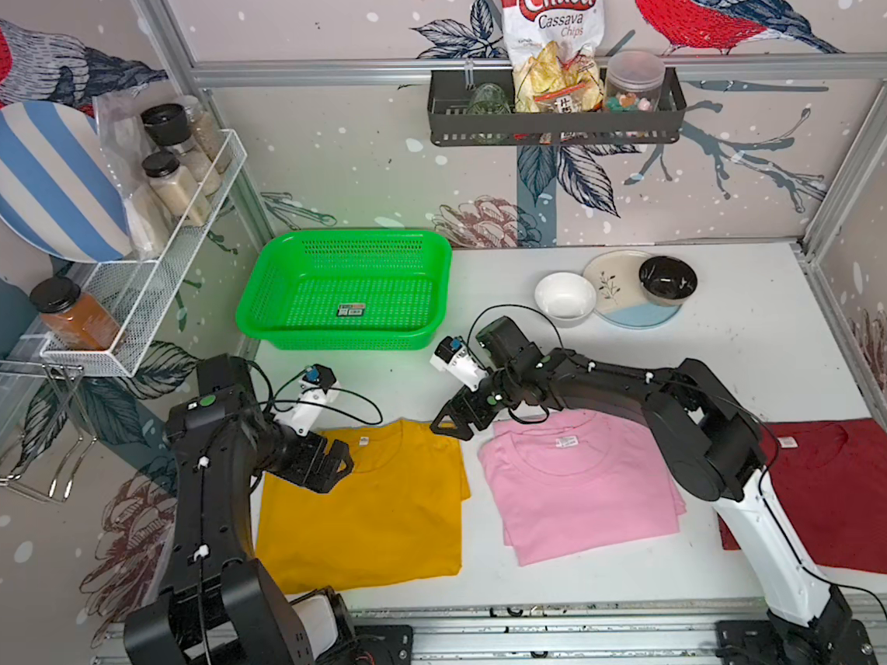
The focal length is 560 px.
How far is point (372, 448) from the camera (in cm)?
92.5
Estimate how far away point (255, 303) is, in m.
1.055
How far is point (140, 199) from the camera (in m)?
0.727
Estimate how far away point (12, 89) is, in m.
0.656
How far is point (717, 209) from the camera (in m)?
1.246
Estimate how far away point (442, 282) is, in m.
1.059
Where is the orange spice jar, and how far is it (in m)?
(77, 321), 0.624 m
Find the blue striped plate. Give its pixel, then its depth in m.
(45, 168), 0.680 m
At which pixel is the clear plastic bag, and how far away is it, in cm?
(120, 113), 71.8 cm
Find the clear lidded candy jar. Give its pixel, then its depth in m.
(634, 77), 0.832 m
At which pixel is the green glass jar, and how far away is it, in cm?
(485, 98), 91.6 cm
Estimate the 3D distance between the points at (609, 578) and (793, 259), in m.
0.783
